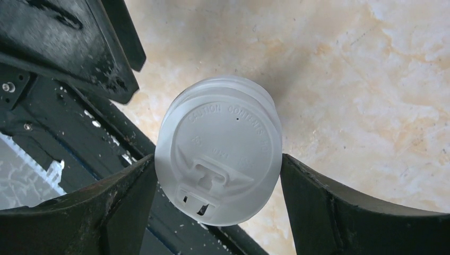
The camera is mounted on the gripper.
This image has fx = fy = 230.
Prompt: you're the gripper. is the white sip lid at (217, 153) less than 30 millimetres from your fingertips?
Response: yep

